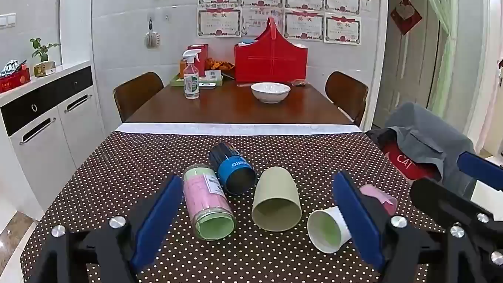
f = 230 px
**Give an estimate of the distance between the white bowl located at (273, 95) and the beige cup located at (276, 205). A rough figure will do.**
0.58 m

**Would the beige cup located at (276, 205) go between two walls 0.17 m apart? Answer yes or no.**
Yes

